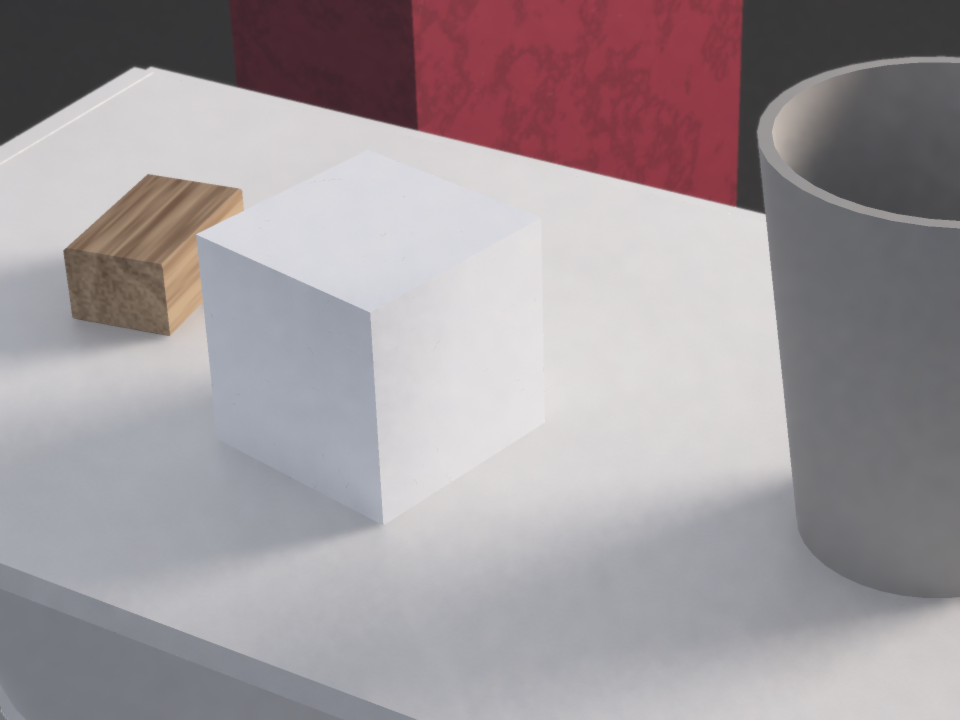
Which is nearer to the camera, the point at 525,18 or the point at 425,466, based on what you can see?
the point at 425,466

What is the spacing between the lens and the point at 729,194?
2206 millimetres

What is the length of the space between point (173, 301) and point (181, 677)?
0.140 meters

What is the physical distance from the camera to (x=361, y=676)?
0.481 meters

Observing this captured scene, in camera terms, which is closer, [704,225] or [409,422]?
[409,422]

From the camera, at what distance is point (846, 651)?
0.484m

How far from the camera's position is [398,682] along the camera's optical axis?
1.573 ft

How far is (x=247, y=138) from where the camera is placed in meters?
0.700

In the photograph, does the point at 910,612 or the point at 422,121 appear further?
the point at 422,121

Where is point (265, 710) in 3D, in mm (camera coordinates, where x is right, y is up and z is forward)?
(-62, -101, 675)

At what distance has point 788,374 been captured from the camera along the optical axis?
19.38 inches

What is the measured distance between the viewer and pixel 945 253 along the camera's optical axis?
443 millimetres

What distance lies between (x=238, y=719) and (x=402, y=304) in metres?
0.209

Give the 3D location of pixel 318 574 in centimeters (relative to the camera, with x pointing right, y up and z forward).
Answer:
(-3.5, -4.7, 51.2)

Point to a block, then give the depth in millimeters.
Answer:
(146, 254), 595 millimeters

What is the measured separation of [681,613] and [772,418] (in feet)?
0.262

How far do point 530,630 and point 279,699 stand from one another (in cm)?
20.3

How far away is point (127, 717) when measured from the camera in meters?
0.668
